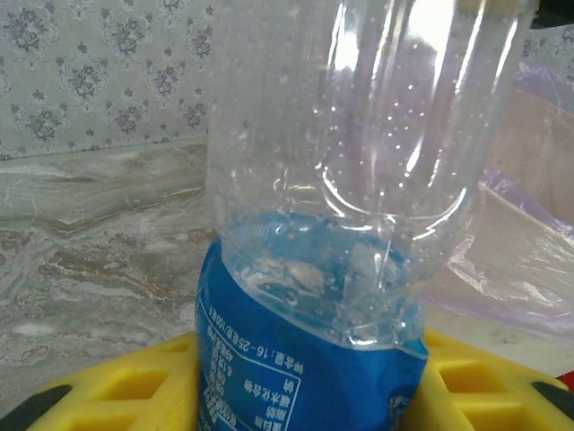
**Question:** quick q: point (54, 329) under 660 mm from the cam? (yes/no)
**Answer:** Yes

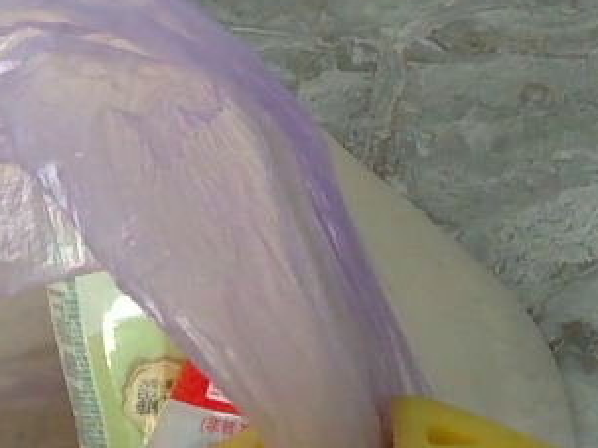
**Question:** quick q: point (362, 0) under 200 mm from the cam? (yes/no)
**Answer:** No

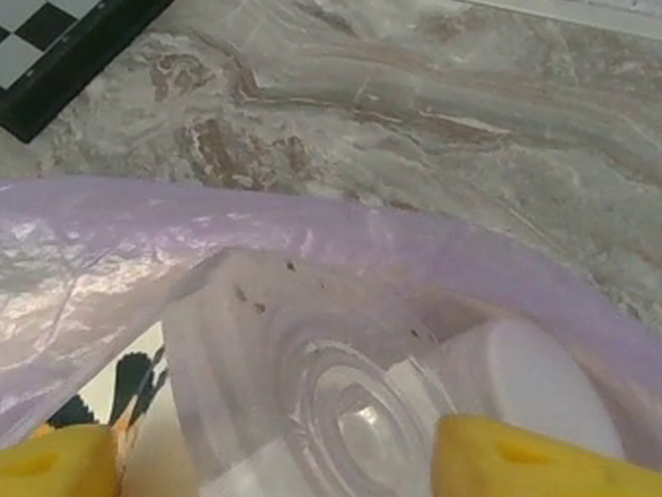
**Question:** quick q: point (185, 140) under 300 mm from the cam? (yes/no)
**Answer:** No

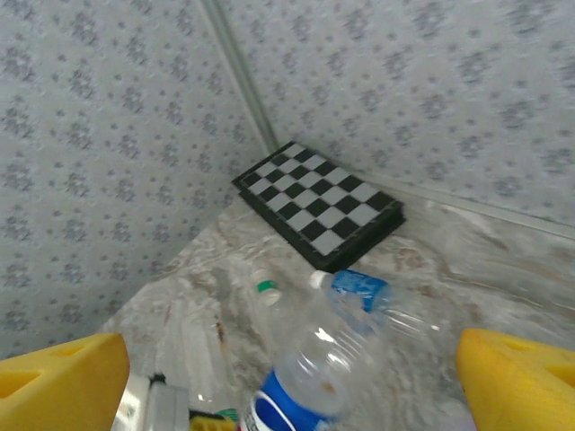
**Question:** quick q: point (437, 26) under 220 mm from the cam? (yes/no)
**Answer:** No

